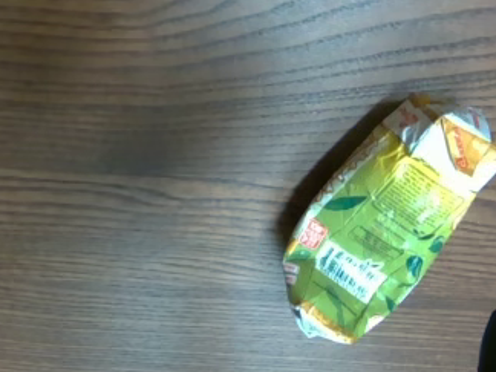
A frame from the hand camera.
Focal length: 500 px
> Tell the distance of the fingers tips to the green packet near column 374, row 228. Report lengths in inches.
Around 6.8in, I'd say.
